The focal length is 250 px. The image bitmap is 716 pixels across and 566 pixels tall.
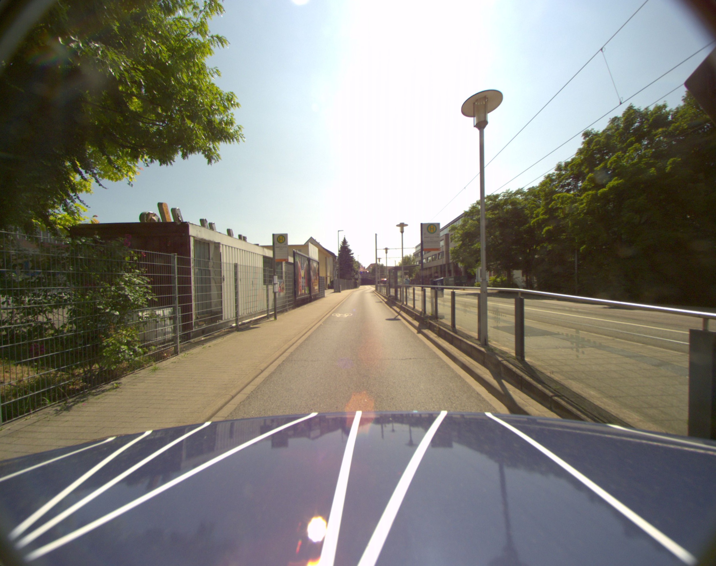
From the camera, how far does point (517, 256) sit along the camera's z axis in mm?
26667

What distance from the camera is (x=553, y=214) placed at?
20708 mm

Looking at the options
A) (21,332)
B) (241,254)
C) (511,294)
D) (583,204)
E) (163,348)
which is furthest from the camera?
(511,294)

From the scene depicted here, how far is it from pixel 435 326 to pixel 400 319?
4.32 metres

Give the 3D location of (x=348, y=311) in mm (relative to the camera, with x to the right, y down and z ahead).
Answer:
(-644, 1467, 14454)

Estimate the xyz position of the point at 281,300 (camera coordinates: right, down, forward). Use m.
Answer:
(-4.10, 0.79, 13.28)

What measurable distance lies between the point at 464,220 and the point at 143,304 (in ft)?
102

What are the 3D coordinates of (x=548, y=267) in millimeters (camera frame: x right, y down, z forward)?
(16370, -1575, 21743)

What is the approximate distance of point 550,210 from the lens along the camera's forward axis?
68.4 ft

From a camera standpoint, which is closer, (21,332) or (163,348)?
(21,332)

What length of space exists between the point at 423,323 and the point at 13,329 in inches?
323

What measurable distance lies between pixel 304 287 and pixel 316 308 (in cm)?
171

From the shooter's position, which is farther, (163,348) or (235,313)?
(235,313)

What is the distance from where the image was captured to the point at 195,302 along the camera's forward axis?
6.68 metres

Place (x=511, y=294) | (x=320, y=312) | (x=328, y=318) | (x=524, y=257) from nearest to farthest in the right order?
1. (x=328, y=318)
2. (x=320, y=312)
3. (x=524, y=257)
4. (x=511, y=294)

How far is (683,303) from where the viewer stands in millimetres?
15676

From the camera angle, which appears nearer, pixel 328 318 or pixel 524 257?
pixel 328 318

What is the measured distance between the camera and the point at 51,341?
10.8ft

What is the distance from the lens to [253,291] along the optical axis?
10.00 meters

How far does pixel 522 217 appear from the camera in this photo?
27757 mm

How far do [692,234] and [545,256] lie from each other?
25.6ft

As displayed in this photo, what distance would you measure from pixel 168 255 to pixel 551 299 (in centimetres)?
2438

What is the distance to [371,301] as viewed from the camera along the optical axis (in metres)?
21.9
